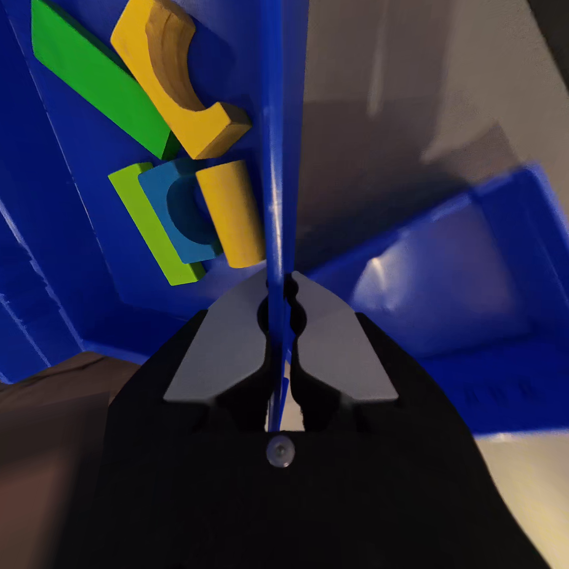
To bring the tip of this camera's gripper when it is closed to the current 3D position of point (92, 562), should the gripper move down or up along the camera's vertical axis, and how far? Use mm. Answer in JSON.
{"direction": "down", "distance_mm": 50}

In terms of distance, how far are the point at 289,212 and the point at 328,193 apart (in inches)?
8.28

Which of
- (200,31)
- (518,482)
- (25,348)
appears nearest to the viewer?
(200,31)

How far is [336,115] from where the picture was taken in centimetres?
25.2

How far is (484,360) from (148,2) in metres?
0.400

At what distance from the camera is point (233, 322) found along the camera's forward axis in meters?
0.090

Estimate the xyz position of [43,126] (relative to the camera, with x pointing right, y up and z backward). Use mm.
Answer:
(-168, 110, -166)

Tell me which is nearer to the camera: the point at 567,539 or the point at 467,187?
the point at 467,187

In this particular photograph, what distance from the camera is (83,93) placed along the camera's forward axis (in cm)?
13.9

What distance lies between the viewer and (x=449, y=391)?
275 millimetres

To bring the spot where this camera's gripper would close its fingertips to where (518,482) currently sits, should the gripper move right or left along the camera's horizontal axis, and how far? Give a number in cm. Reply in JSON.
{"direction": "right", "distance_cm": 34.0}

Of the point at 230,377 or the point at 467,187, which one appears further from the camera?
the point at 467,187

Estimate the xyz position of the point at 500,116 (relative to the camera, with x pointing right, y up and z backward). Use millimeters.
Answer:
(191, 148, -211)

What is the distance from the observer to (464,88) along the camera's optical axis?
21.2 cm

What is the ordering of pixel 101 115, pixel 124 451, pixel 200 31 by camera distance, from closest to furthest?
pixel 124 451
pixel 200 31
pixel 101 115

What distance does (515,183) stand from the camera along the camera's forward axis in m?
0.165

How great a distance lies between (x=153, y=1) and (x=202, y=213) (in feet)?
0.319

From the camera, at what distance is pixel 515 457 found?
33.2 centimetres

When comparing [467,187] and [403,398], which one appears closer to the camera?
[403,398]

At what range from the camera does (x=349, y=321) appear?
91mm

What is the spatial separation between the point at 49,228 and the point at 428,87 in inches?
13.52

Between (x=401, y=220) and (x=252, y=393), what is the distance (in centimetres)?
26.6

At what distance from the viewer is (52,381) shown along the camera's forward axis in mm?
388

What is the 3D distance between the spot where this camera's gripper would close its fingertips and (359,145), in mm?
197

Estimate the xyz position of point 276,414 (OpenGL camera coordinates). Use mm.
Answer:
(-4, -69, -126)

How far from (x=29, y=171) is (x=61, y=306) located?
0.340ft

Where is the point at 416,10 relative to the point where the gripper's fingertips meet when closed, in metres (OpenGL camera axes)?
(0.114, 0.227, -0.058)
